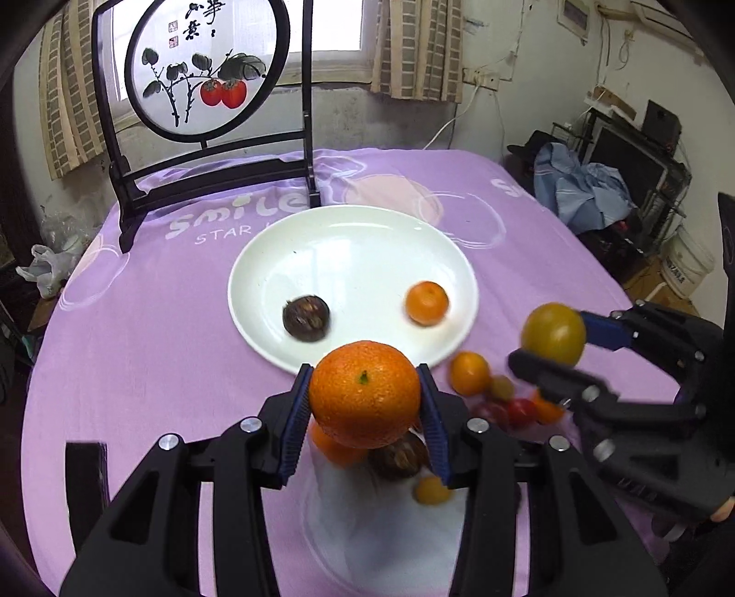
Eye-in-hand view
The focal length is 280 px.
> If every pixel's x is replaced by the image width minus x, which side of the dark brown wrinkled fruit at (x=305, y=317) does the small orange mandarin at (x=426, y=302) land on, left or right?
left
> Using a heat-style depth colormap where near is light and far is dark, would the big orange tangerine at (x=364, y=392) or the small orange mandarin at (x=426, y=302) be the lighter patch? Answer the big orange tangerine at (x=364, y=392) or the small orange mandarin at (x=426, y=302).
the big orange tangerine
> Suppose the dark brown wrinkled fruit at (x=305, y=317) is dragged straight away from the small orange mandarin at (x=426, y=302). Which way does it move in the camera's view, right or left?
left
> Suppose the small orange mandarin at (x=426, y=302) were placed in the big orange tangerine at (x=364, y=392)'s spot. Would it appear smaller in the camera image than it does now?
no
